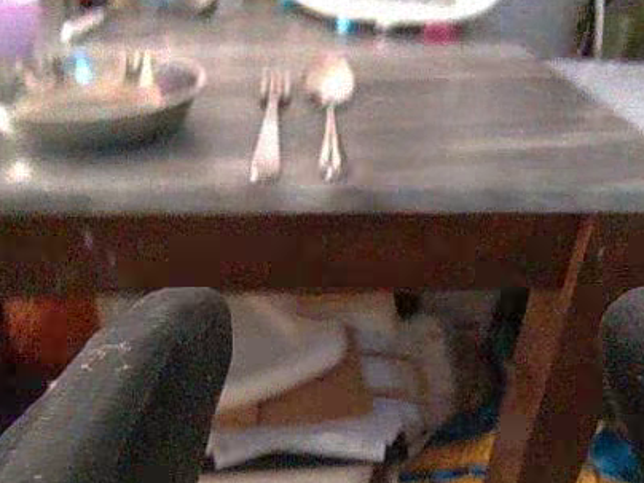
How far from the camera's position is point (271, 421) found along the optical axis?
804 millimetres

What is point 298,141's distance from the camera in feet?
1.33

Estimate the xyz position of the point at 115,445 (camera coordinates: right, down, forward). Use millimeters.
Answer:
(-20, 20, 63)

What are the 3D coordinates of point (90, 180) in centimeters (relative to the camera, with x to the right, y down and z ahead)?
(-12.0, -3.1, 35.1)

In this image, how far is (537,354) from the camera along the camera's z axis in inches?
19.07

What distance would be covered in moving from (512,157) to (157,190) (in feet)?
0.69

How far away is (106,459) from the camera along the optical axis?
0.06 metres

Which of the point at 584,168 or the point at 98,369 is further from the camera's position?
the point at 584,168

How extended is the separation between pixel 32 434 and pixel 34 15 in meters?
0.45

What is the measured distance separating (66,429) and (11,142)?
14.48 inches

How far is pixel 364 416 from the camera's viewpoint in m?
0.81

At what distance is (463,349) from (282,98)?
732 mm

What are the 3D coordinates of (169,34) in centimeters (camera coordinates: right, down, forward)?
(-14.7, -20.1, 66.1)

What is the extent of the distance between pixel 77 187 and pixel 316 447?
540 mm

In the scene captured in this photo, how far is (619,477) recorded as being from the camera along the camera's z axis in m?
0.73

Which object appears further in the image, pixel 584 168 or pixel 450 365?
pixel 450 365

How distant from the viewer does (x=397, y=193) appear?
358mm

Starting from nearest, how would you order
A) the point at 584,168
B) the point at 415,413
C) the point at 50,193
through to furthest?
the point at 50,193 < the point at 584,168 < the point at 415,413

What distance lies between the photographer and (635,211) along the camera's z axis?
380 millimetres

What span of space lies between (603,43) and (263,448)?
0.71 meters

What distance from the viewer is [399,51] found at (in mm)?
646

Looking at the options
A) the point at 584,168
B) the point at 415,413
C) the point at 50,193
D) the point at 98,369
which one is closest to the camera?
the point at 98,369
